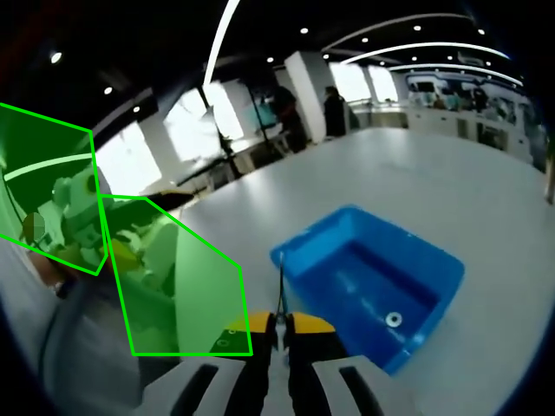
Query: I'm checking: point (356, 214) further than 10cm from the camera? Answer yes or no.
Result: Yes
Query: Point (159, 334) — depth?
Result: About 18.7cm
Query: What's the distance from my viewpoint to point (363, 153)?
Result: About 55.6cm
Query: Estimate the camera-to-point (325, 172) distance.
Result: About 50.1cm
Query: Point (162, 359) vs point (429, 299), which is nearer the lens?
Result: Point (429, 299)
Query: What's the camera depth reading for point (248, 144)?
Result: About 208.7cm
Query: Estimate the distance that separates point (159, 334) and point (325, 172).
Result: About 53.2cm
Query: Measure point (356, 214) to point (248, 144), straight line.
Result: About 215.2cm
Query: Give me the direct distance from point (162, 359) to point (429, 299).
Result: About 32.8cm
